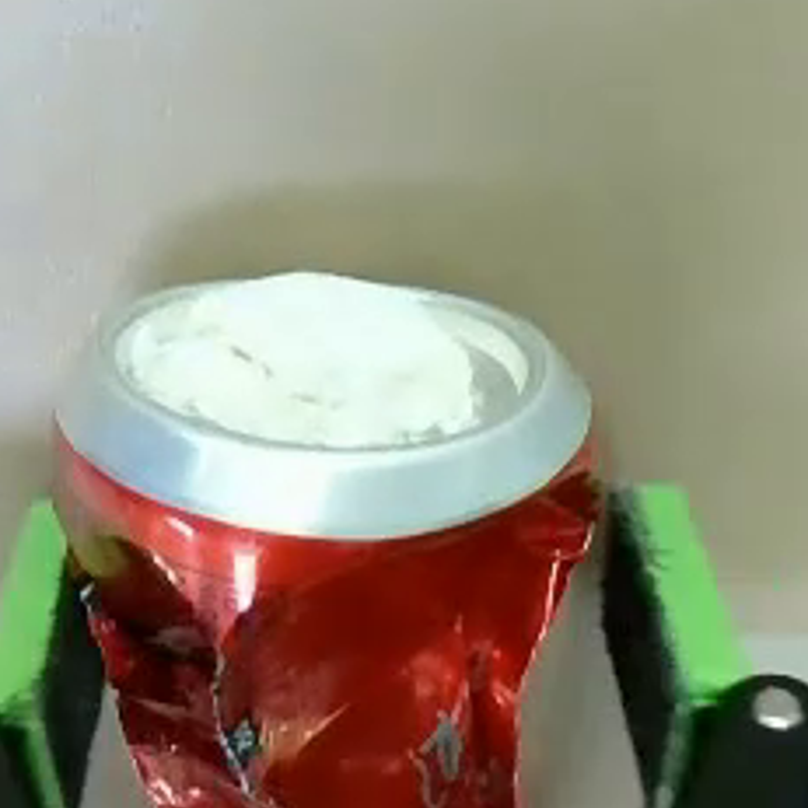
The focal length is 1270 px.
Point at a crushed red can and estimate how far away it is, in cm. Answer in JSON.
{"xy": [320, 599], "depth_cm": 11.1}
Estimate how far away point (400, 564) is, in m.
0.11
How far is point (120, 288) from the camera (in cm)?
14.7
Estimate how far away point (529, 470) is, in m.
0.11
